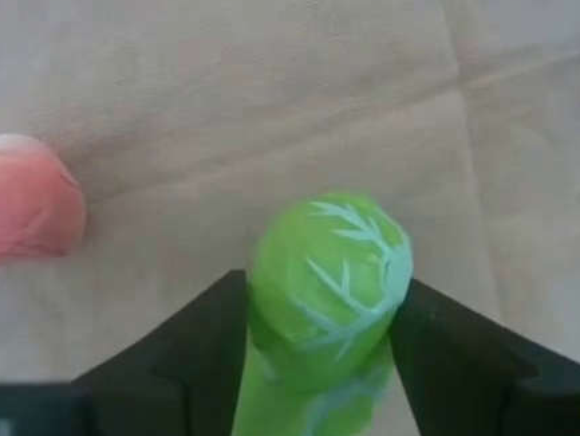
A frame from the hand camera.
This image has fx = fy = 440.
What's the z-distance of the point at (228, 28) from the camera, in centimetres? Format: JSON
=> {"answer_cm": 11.4}
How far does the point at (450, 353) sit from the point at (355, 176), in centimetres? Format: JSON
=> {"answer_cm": 6.0}
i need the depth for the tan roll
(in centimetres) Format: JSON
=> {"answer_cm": null}
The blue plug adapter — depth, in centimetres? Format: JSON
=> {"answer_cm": null}
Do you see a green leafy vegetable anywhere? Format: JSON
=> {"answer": true}
